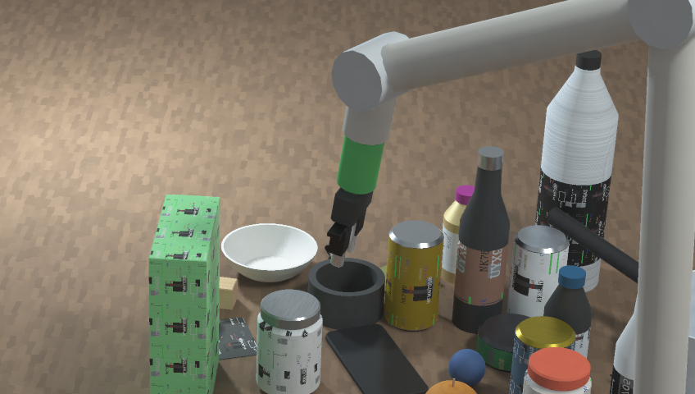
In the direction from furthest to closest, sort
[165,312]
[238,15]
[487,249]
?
1. [238,15]
2. [487,249]
3. [165,312]

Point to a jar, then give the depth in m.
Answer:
[288, 343], 1.974 m

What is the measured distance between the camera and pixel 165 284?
6.115 ft

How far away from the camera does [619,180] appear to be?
2.546 metres

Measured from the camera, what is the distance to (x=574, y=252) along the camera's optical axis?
2224 millimetres

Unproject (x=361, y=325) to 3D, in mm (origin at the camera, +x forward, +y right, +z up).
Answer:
(2154, 17, -155)

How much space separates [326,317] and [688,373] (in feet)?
1.437

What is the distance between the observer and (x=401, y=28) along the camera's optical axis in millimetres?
3027

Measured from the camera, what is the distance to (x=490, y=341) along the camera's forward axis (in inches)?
81.84

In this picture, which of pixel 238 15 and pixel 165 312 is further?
pixel 238 15

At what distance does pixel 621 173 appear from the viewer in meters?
2.565

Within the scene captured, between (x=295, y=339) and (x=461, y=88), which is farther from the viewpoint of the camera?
(x=461, y=88)

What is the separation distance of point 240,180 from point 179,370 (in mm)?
621

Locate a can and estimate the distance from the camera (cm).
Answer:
(413, 275), 211.5 cm

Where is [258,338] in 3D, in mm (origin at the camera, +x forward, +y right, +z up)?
(2000, -100, -159)

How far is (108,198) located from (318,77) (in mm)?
521

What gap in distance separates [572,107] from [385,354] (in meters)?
0.374

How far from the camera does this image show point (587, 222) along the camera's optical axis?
220.6 centimetres

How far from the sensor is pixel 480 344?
2093mm
